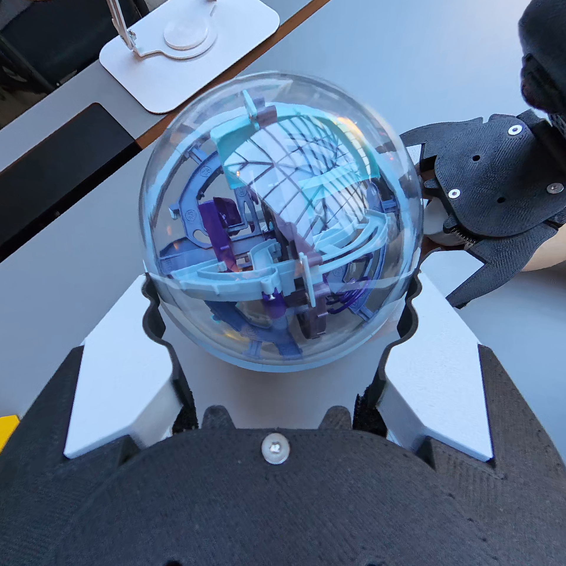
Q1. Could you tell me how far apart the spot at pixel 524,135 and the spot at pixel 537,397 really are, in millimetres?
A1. about 211 millimetres

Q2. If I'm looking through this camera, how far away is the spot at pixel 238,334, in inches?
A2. about 4.5 inches

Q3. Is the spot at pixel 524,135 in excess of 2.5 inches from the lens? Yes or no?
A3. yes

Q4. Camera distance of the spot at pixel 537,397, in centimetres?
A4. about 20.4 centimetres

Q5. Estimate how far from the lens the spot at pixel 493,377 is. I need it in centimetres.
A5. about 6.8 centimetres

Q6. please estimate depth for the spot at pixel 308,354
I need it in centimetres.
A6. about 11.7 centimetres

